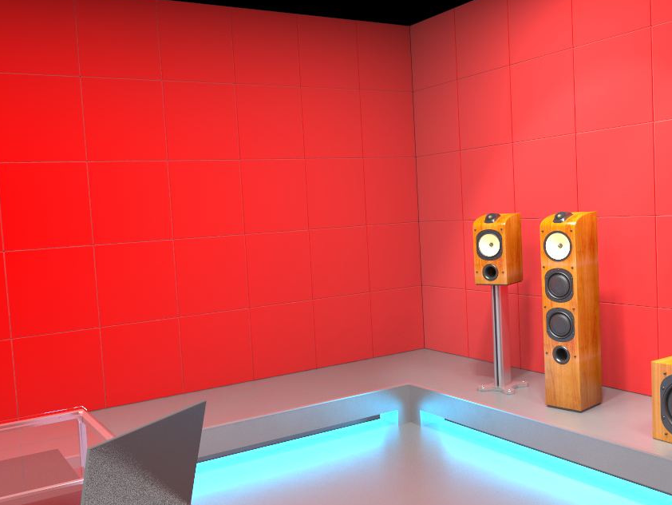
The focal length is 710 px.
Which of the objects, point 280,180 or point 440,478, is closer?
point 440,478

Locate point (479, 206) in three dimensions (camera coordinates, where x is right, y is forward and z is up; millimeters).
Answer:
(1000, 4981, 320)

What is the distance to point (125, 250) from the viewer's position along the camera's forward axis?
4322 mm

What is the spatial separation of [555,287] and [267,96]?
2302 mm

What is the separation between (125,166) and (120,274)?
0.66 metres

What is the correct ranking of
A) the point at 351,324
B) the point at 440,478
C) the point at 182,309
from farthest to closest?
the point at 351,324 → the point at 182,309 → the point at 440,478

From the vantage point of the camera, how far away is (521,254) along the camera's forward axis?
4276mm

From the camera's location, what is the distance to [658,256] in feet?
12.7

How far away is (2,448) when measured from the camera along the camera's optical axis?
2186mm

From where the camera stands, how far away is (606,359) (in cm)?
419

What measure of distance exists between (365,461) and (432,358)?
1517mm

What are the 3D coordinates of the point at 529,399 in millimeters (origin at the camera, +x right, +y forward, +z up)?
(1096, 4034, -830)

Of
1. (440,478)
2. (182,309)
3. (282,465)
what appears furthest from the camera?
(182,309)

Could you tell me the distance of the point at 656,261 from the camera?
3.88 m

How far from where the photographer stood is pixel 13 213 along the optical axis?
3.97 metres

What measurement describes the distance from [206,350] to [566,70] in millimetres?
2837

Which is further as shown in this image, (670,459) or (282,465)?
(282,465)

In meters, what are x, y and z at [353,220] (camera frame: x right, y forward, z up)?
(0.13, 5.22, 0.24)

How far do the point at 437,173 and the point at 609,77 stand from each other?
155cm

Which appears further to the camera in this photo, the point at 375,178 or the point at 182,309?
the point at 375,178

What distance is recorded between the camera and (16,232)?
3.98 m

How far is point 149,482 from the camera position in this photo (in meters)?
1.44

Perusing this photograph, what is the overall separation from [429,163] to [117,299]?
8.23 feet
